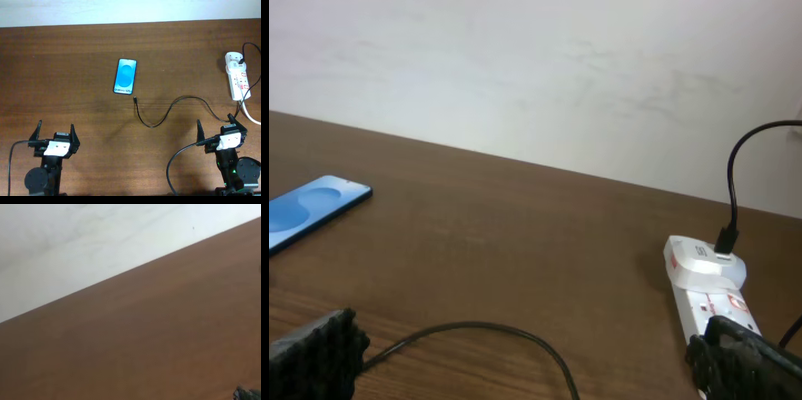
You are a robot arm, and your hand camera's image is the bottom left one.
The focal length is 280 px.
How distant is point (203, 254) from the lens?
0.558 meters

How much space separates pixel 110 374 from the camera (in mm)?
369

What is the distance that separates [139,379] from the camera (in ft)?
1.123

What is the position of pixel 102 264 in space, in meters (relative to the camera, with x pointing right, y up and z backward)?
(-0.064, 0.084, -0.622)

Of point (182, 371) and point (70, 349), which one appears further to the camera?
point (70, 349)

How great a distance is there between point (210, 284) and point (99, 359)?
8.35 inches

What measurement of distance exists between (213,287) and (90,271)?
0.291 m

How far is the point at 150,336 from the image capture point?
15.91 inches

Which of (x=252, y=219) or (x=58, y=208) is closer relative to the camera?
(x=58, y=208)

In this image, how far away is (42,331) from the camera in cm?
54.8

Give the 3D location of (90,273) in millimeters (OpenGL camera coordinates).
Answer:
(-92, 64, -630)

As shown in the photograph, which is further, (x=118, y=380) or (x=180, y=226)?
(x=180, y=226)

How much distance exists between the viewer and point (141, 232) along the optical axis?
59.4cm

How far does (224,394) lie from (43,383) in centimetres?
25.8

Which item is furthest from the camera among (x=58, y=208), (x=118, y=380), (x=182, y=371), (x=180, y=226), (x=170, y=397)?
(x=180, y=226)

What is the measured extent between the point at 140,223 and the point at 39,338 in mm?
311

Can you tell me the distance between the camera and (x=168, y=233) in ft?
1.971

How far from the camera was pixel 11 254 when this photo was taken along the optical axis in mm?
593

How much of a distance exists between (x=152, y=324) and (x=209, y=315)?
84 mm

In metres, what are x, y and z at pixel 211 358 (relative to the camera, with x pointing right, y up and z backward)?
(0.094, -0.065, -0.327)

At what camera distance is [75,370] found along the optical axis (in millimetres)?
402

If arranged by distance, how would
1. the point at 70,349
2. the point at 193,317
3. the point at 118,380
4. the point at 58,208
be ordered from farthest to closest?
the point at 58,208, the point at 70,349, the point at 193,317, the point at 118,380

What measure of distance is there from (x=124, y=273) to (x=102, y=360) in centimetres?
27.0
